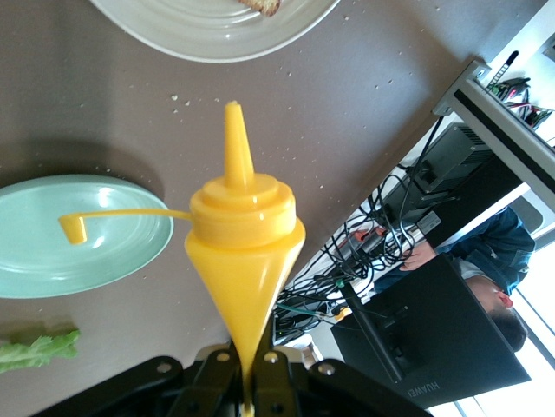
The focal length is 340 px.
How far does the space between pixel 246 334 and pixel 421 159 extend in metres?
0.528

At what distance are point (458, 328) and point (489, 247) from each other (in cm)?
67.7

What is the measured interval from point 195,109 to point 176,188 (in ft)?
0.353

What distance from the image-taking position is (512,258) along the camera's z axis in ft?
4.231

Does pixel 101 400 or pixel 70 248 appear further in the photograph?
pixel 70 248

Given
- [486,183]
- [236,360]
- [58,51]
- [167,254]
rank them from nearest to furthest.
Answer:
[236,360] < [58,51] < [167,254] < [486,183]

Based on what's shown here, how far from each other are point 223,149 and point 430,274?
2.423 ft

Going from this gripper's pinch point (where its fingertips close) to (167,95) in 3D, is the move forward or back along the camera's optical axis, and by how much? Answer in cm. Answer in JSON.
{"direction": "forward", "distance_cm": 11.1}

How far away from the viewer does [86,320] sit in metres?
0.536

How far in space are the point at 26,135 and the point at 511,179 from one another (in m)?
0.680

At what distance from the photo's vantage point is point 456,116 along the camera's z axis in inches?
20.54

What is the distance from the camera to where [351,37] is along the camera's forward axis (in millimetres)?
312

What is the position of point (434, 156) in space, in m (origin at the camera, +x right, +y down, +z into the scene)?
(0.270, -0.093, 0.586)

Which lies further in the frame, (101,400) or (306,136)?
(306,136)

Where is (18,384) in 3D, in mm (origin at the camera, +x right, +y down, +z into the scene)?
(-488, 325, 623)

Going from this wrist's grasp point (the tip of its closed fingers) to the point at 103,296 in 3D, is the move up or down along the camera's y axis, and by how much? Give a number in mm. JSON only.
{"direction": "down", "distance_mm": 69}

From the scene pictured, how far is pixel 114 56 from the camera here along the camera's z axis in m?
0.231

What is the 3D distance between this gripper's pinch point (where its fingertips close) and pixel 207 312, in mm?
659

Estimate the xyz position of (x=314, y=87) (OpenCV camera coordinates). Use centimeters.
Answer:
(3.5, -12.6, 34.3)

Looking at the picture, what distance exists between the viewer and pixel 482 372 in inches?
30.56

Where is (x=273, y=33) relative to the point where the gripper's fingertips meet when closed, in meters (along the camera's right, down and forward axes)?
(0.006, -0.192, 0.086)

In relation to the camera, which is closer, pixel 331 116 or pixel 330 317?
pixel 331 116

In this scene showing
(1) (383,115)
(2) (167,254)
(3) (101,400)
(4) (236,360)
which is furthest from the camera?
(2) (167,254)

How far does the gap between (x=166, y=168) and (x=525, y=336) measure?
1.432 meters

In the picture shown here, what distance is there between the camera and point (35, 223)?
312mm

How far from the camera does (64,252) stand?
1.199ft

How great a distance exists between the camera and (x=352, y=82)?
0.361m
